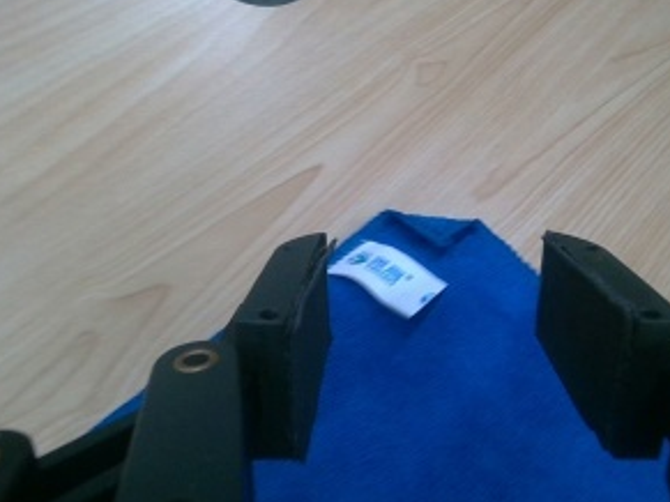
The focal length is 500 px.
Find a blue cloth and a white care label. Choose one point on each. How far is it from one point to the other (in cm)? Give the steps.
Blue cloth: at (452, 438), depth ≈ 15.4 cm
White care label: at (376, 265), depth ≈ 16.1 cm
Offset across the image ≈ 5.8 cm
Depth offset = 16.1 - 15.4 = 0.7 cm
Distance = sqrt(offset across the image^2 + depth offset^2) = sqrt(5.8^2 + 0.7^2) = 5.8 cm
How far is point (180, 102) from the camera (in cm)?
20.4
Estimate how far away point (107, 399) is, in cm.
14.9
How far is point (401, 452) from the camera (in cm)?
15.0
